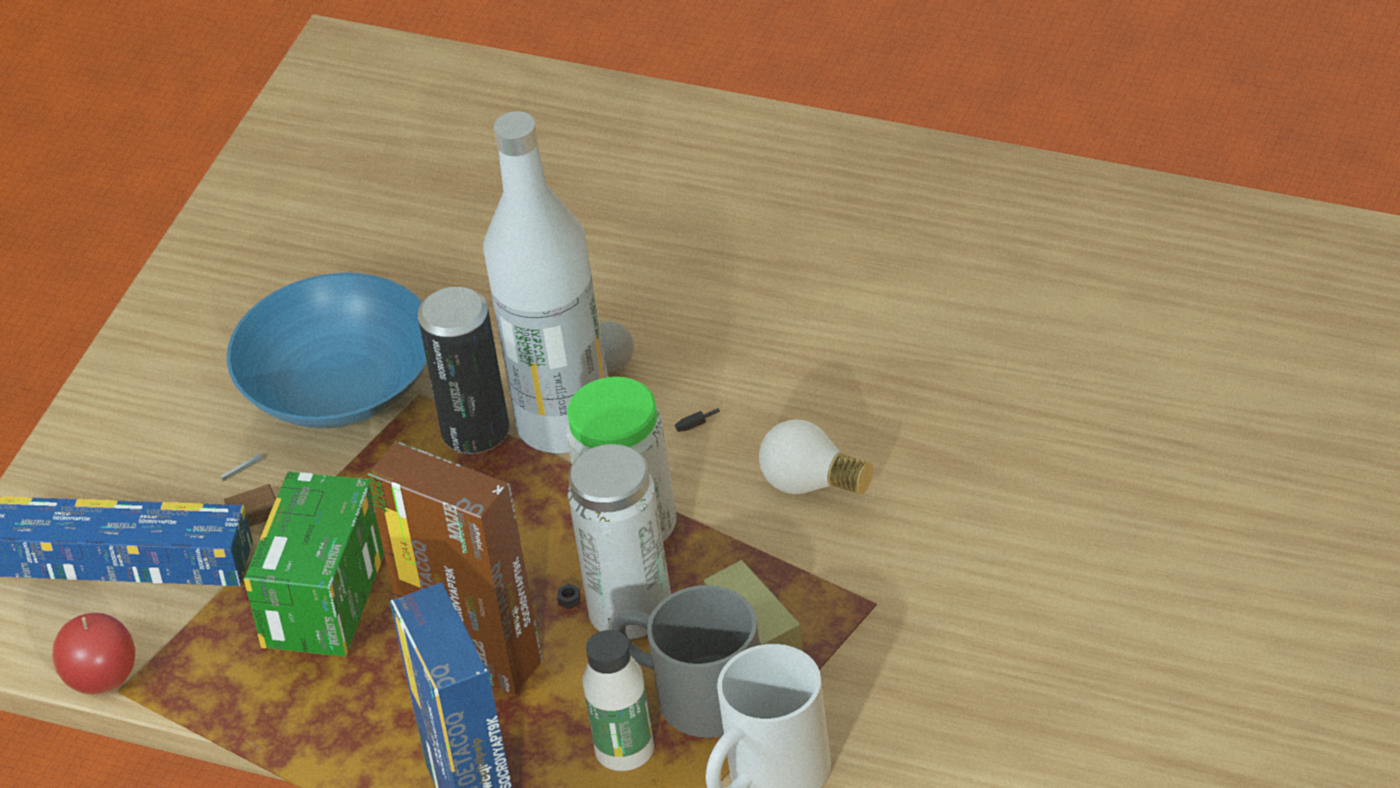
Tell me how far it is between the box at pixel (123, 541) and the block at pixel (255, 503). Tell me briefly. Estimated: 0.11m.
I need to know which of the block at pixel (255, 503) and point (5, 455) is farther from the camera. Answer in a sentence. Point (5, 455) is the more distant one.
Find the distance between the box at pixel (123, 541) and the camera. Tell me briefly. 3.32m from the camera.
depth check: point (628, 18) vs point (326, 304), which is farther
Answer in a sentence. Point (628, 18) is deeper.
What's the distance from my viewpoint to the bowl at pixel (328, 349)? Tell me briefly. About 3.50m from the camera.
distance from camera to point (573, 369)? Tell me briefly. 3.34m, roughly.
